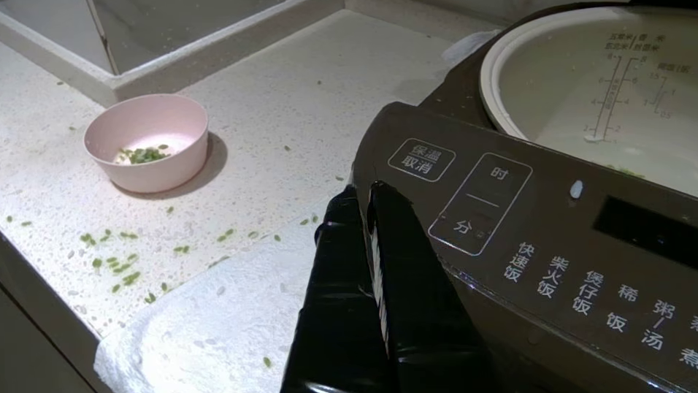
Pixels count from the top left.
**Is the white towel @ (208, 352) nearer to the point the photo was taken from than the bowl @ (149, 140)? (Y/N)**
Y.

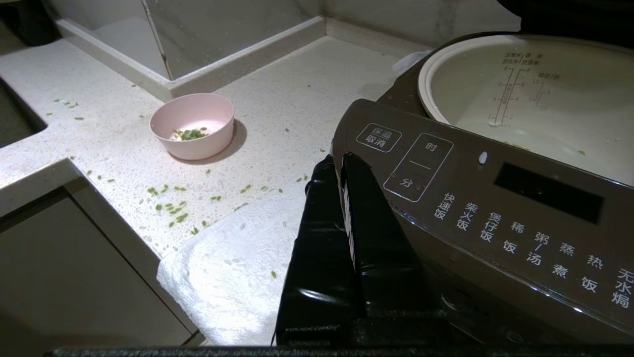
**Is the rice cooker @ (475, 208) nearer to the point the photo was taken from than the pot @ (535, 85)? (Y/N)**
Y.

